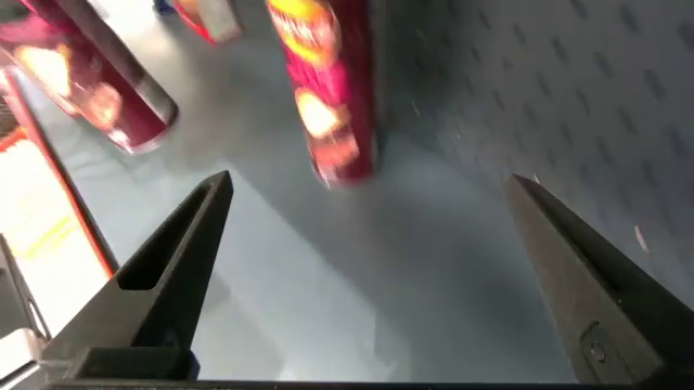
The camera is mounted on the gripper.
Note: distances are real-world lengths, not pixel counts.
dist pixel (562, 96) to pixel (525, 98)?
approx. 2.5 cm
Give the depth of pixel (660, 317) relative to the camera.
approx. 6.9 cm
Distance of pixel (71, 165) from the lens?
approx. 41.4 cm
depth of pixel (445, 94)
approx. 30.7 cm
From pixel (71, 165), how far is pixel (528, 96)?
approx. 48.4 cm
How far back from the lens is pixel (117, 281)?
approx. 7.7 cm
